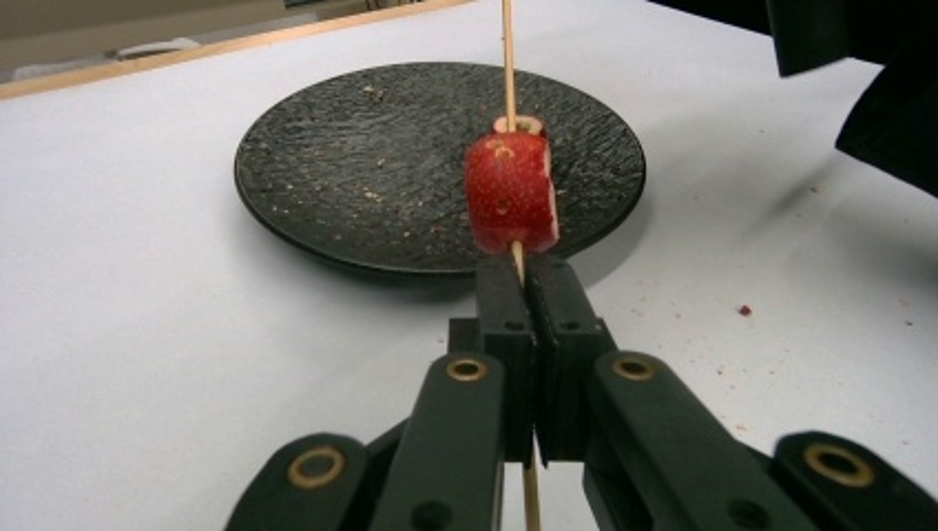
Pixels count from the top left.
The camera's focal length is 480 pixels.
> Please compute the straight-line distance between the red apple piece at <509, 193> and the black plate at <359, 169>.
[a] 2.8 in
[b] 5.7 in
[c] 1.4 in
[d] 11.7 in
[b] 5.7 in
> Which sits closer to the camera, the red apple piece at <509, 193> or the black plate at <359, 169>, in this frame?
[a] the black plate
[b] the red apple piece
[b] the red apple piece
